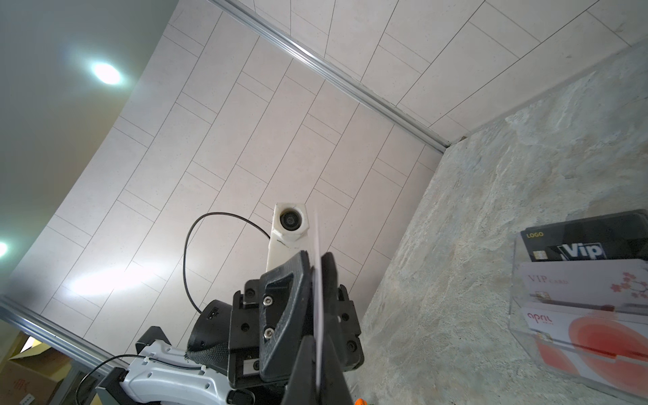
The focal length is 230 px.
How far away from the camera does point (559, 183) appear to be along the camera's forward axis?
318mm

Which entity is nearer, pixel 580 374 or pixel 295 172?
pixel 580 374

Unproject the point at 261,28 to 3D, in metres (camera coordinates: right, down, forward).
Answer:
(-0.173, -0.568, 0.744)

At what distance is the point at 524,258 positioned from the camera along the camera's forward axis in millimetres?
248

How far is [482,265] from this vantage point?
36.9cm

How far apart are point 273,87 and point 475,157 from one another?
24.36 inches

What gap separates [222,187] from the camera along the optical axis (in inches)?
29.12

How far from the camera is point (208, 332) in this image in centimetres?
24.9

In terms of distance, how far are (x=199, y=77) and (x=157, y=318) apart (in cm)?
73.7

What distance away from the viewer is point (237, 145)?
74.7cm

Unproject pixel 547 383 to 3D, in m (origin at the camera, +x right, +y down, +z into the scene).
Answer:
(0.235, 0.157, 0.228)

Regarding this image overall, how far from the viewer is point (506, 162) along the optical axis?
0.431 metres

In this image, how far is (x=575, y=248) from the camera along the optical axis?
0.207 metres

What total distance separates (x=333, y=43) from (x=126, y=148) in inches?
28.30

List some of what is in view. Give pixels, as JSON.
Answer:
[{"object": "ceiling lamp", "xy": [107, 73]}]

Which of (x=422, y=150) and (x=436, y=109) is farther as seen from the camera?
(x=422, y=150)

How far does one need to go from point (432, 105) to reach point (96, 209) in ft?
3.478

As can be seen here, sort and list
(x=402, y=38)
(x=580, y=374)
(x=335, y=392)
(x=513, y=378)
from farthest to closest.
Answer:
1. (x=402, y=38)
2. (x=513, y=378)
3. (x=580, y=374)
4. (x=335, y=392)
